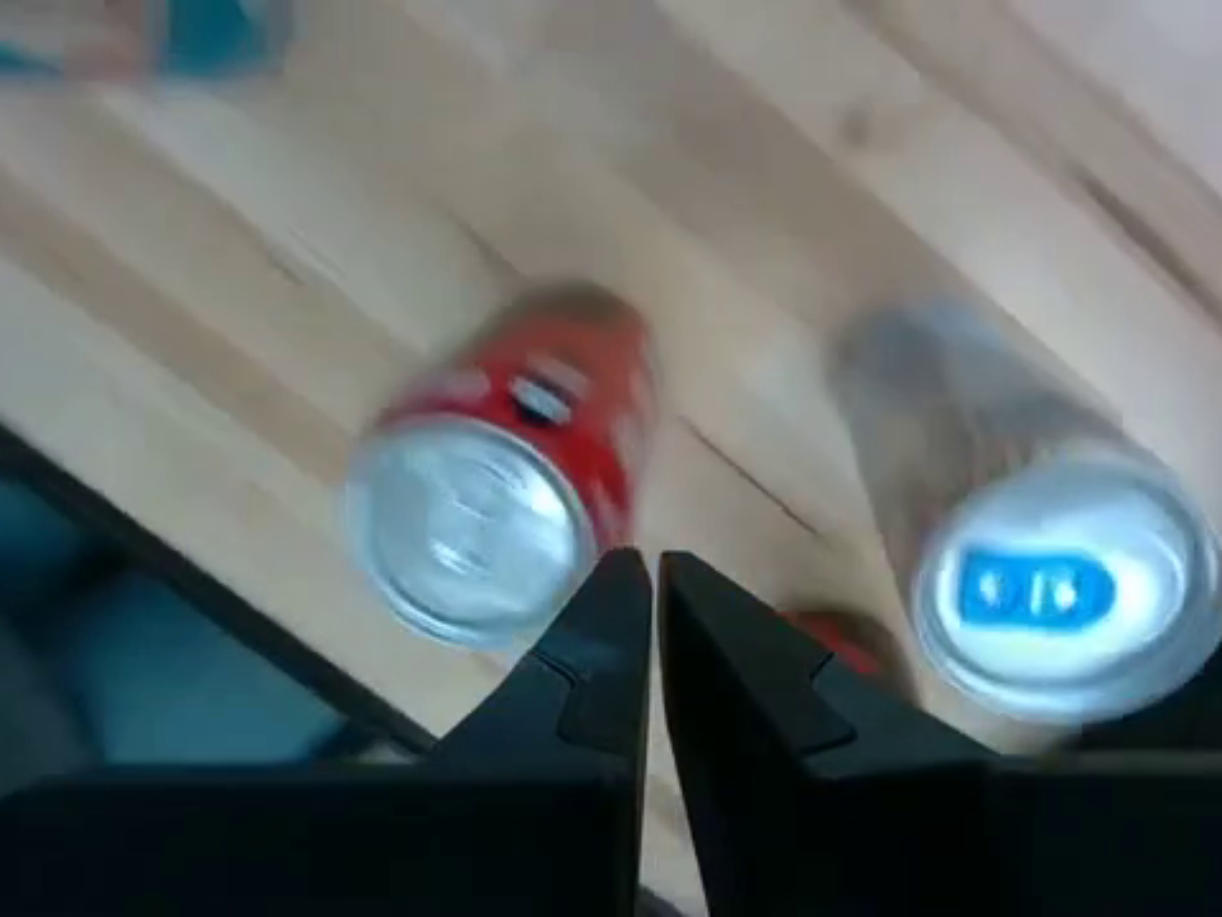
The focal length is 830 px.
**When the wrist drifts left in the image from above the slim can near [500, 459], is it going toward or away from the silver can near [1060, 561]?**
away from

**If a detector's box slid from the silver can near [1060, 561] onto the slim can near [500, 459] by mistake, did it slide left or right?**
left

